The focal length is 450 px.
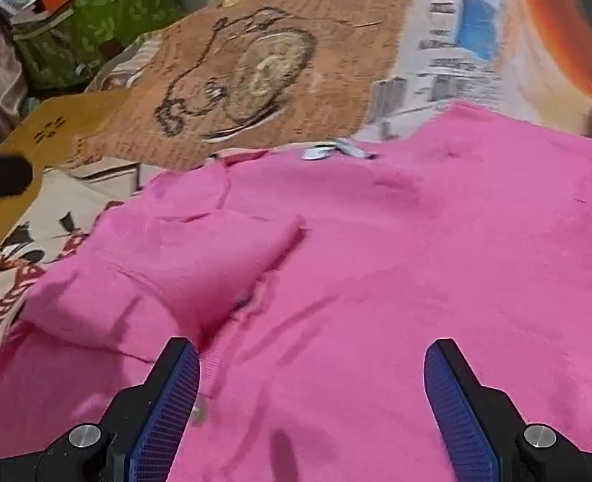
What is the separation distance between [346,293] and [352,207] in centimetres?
6.8

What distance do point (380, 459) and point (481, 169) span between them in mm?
161

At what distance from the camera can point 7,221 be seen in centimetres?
56.3

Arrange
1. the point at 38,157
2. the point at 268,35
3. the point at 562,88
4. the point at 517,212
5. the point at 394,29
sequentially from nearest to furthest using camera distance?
the point at 517,212 → the point at 562,88 → the point at 394,29 → the point at 268,35 → the point at 38,157

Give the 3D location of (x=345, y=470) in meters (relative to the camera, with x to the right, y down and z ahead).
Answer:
(0.018, 0.085, 0.150)

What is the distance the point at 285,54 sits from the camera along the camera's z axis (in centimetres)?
49.3

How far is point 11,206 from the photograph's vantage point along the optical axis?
1.911 ft

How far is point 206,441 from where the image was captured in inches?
6.93

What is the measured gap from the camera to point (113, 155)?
504mm

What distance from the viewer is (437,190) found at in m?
0.235

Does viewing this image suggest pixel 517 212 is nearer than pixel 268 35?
Yes

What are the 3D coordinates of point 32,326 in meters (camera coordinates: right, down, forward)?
(-0.183, 0.058, 0.267)

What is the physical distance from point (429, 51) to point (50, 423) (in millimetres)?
446

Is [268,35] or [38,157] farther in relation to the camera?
[38,157]

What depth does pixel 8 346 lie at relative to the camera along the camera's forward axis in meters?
0.254

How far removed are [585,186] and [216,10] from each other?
0.579 metres

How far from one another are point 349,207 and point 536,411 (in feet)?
0.500

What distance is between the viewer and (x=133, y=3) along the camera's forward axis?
1315mm

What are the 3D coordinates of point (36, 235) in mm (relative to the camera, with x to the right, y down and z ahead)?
(-293, -7, 443)

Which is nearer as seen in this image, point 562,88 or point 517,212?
point 517,212

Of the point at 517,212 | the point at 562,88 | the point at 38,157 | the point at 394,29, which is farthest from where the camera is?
the point at 38,157

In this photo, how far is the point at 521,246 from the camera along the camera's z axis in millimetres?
190

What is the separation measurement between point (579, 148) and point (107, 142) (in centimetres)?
50.4
